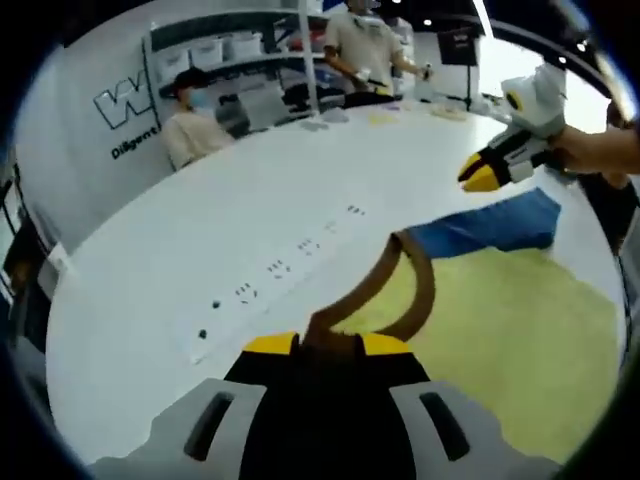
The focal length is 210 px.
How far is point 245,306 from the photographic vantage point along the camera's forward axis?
0.611ft

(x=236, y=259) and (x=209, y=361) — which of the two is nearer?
(x=209, y=361)

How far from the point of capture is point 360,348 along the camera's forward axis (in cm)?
9.7

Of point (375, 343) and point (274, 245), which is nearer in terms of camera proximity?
point (375, 343)

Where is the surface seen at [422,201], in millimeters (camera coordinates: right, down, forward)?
(143, -57, 286)

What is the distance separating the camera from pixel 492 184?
7.32 inches

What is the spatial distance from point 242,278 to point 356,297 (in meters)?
0.12

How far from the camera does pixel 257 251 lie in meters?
0.24

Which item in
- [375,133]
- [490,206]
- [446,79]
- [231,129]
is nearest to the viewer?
[490,206]

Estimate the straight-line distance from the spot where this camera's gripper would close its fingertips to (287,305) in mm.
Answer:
69

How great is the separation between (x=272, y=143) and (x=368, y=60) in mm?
942

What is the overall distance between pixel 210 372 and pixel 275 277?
11.5 cm

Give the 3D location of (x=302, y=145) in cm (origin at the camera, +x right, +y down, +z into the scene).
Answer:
(-5.9, -24.6, 51.4)

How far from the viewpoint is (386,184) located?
1.074ft

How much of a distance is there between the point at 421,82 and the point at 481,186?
201.29 inches

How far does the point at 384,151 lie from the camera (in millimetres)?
443

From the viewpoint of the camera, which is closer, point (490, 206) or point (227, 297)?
point (227, 297)

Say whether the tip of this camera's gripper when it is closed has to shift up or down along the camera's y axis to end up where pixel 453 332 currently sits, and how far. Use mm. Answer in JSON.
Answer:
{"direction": "down", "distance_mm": 27}

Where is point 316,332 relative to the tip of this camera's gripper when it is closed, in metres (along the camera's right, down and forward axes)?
(-0.004, 0.023, 0.035)

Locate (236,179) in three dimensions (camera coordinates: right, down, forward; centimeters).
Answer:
(-18.3, -12.5, 40.1)

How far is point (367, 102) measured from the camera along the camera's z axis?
1095 mm

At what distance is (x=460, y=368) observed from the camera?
11.7 cm

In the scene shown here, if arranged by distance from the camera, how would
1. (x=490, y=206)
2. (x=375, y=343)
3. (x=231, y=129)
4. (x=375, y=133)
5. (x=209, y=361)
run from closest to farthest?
1. (x=375, y=343)
2. (x=209, y=361)
3. (x=490, y=206)
4. (x=375, y=133)
5. (x=231, y=129)

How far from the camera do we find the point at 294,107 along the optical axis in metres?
1.78

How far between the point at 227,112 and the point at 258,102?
2.321 ft

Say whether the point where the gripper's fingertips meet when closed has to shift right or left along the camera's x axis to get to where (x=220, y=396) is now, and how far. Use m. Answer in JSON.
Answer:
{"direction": "left", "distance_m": 0.034}
